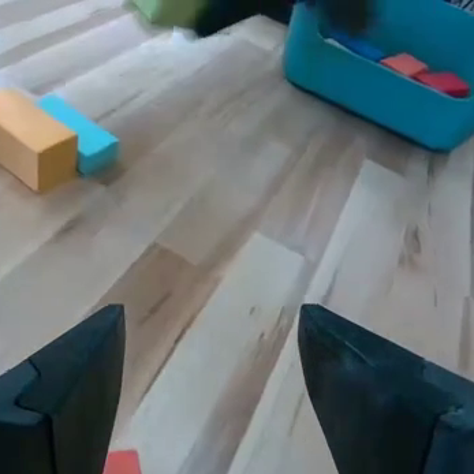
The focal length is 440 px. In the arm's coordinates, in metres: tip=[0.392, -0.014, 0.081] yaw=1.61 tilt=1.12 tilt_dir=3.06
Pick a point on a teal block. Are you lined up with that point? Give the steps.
Teal block: pixel (84, 133)
Spot straight below the gripper: (150, 453)
Gap right in the image ≈ -0.053 m
Gap up in the image ≈ 0.178 m
Image right, in the arm's axes = (cos(yaw), sin(yaw)) = (cos(1.61), sin(1.61)) = (-0.039, 0.999)
Image up, in the arm's axes = (-sin(yaw), cos(yaw)) = (-0.999, -0.039)
Move = gap right * image right + gap up * image up = -0.053 * (-0.039, 0.999) + 0.178 * (-0.999, -0.039) = (-0.176, -0.060) m
Goal = tip + move = (0.392, -0.014) + (-0.176, -0.060) = (0.216, -0.074) m
Distance to move = sqrt((-0.176)^2 + (-0.060)^2) = 0.186 m
Lined up (within 0.02 m)? 0.186 >= 0.02, so no
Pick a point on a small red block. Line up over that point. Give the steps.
Small red block: pixel (123, 470)
Spot straight below the gripper: (150, 453)
Gap right in the image ≈ -0.011 m
Gap up in the image ≈ -0.011 m
Image right, in the arm's axes = (cos(yaw), sin(yaw)) = (cos(1.61), sin(1.61)) = (-0.039, 0.999)
Image up, in the arm's axes = (-sin(yaw), cos(yaw)) = (-0.999, -0.039)
Move = gap right * image right + gap up * image up = -0.011 * (-0.039, 0.999) + (-0.011) * (-0.999, -0.039) = (0.011, -0.011) m
Goal = tip + move = (0.392, -0.014) + (0.011, -0.011) = (0.403, -0.025) m
Distance to move = sqrt(0.011^2 + (-0.011)^2) = 0.016 m
Lined up to begin with (within 0.02 m)? 0.016 < 0.02, so yes
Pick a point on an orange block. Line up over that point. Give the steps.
Orange block: pixel (21, 137)
Spot straight below the gripper: (150, 453)
Gap right in the image ≈ -0.082 m
Gap up in the image ≈ 0.145 m
Image right, in the arm's axes = (cos(yaw), sin(yaw)) = (cos(1.61), sin(1.61)) = (-0.039, 0.999)
Image up, in the arm's axes = (-sin(yaw), cos(yaw)) = (-0.999, -0.039)
Move = gap right * image right + gap up * image up = -0.082 * (-0.039, 0.999) + 0.145 * (-0.999, -0.039) = (-0.142, -0.088) m
Goal = tip + move = (0.392, -0.014) + (-0.142, -0.088) = (0.250, -0.102) m
Distance to move = sqrt((-0.142)^2 + (-0.088)^2) = 0.167 m
Lined up to begin with (within 0.02 m)? 0.167 >= 0.02, so no
